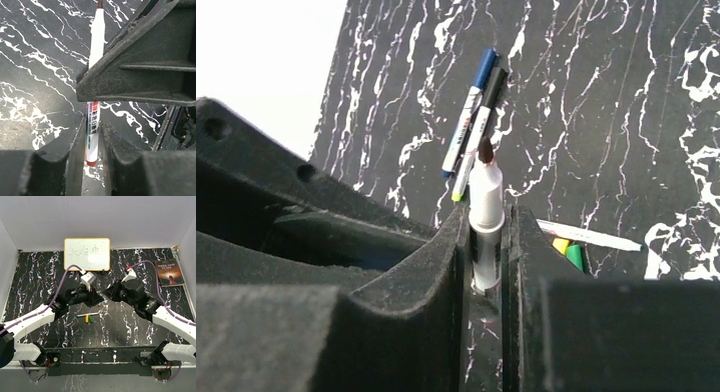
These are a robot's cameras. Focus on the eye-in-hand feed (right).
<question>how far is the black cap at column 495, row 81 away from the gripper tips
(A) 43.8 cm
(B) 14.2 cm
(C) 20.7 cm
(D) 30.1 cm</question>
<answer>(D) 30.1 cm</answer>
